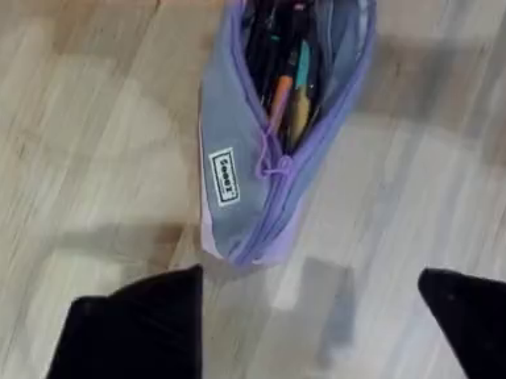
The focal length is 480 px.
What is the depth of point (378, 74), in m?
0.41
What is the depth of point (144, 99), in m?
0.40
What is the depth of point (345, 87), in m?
0.33
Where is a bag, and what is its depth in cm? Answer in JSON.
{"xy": [256, 178], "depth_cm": 32.3}
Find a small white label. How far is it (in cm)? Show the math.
Location: (222, 158)
Opposite edges: (220, 151), (230, 202)
Size in the image = sqrt((230 - 220)^2 + (202 - 151)^2) = 52 px
Real size: about 3.8 cm
Depth = focal length * real size / size in the image = 480 * 3.8 / 52 = 35.1 cm
